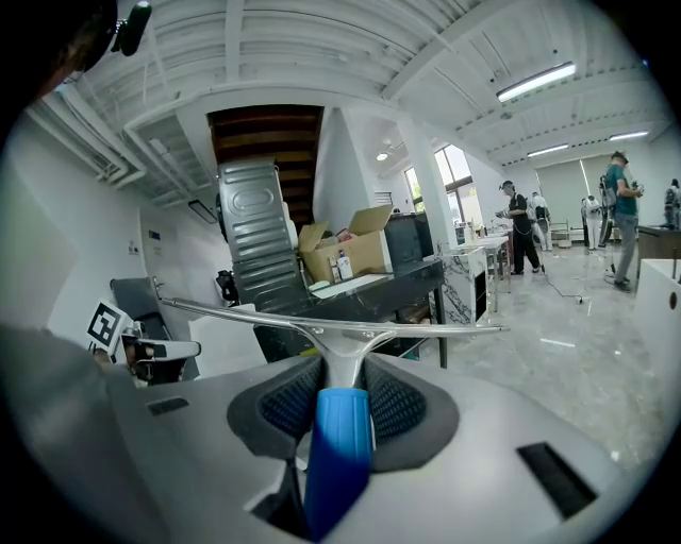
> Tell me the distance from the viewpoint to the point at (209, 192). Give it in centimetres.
219.5 centimetres
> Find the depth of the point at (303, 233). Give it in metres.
1.469 metres
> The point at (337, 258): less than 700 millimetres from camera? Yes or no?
No
